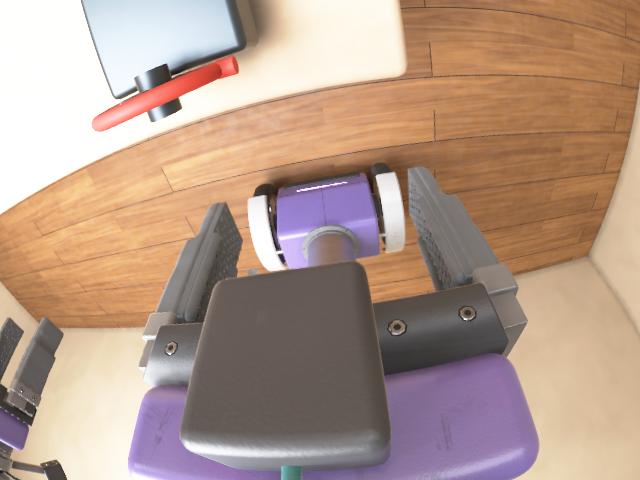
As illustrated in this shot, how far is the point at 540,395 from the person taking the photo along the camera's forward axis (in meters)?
1.118

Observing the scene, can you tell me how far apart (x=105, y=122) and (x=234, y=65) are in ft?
0.400

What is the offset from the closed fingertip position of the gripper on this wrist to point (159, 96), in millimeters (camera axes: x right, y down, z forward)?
(-121, -91, 30)

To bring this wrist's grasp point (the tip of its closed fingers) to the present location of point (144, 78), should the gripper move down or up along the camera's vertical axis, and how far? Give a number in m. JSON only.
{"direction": "up", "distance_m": 0.130}

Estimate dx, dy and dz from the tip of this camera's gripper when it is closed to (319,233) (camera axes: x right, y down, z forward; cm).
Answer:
(-0.1, -0.3, 82.4)

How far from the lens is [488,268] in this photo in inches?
3.29

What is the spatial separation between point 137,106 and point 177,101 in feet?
0.235

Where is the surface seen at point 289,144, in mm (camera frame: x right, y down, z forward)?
(-124, -387, 1172)

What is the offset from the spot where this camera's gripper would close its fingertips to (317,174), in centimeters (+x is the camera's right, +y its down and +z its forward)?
(-1.0, -26.2, 110.7)

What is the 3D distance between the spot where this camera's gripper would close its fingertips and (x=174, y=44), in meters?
0.255

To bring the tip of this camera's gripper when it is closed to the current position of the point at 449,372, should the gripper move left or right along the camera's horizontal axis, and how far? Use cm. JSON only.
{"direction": "right", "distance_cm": 2.8}

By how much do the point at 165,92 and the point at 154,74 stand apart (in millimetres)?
59

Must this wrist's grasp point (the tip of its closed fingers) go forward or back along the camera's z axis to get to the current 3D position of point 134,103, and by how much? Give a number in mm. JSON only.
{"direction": "forward", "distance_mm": 25}

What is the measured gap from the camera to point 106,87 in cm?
33.3

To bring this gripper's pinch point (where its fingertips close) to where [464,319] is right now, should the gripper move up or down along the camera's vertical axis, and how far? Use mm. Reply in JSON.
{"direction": "down", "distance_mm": 37}

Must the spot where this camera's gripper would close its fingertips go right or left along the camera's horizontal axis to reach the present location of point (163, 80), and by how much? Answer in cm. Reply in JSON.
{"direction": "left", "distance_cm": 14.5}

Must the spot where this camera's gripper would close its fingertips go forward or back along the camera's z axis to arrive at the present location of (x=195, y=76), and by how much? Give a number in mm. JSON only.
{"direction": "forward", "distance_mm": 44}

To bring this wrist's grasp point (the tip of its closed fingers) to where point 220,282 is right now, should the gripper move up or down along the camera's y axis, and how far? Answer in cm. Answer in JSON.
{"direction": "down", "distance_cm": 2.7}

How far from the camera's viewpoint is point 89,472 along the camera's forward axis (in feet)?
3.609

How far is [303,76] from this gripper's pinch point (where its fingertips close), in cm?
28.0
